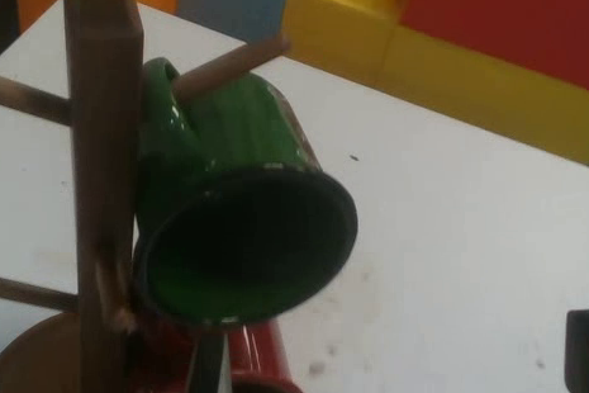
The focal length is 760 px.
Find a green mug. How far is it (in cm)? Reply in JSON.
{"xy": [246, 230], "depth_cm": 34.4}
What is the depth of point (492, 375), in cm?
58.2
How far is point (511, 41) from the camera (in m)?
0.957
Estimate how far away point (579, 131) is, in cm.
101.8
